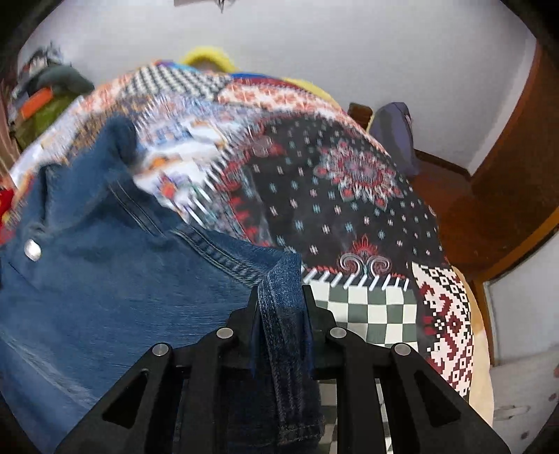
### Depth comparison between the surface at (375, 249) and the surface at (199, 280): which is farther? Reply in plain English.
The surface at (375, 249) is deeper.

### Depth comparison between the surface at (190, 188) and the surface at (272, 341): which is farther? Reply in plain English.
The surface at (190, 188) is deeper.

### Depth comparison between the surface at (176, 397) and the surface at (252, 104): which is farther? Reply in plain English.
The surface at (252, 104) is deeper.

### What distance is the surface at (424, 280) from the camera at (meters)? Reply in plain English.
That's 0.154 m.

### Give the 3D distance separating the surface at (375, 249) and the surface at (199, 280). In meters, please. Reply in plain English.
~0.137 m

### Measure the straight-line distance from the surface at (176, 397) to the surface at (190, 188). In meters, please. Reply in plain English.
Somewhere around 0.148 m.

### Please give distance of the surface at (252, 104) from the surface at (424, 280). In meters, please. Reply in plain English.
About 0.351 m, straight-line.

